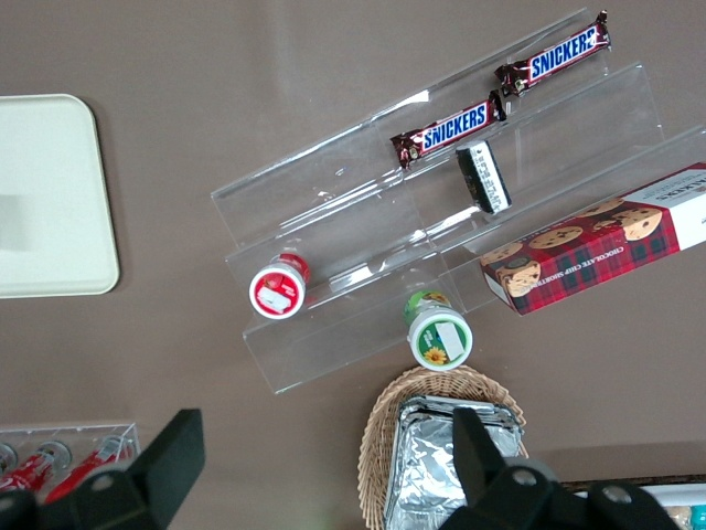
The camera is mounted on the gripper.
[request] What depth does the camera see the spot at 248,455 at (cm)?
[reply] 64.6 cm
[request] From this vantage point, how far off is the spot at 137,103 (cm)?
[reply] 54.1 cm
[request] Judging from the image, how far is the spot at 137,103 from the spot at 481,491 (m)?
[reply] 0.585 m
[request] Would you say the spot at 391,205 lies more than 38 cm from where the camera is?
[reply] yes
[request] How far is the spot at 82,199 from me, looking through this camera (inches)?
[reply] 22.3 in
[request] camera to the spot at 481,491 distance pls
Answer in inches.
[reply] 4.2 in
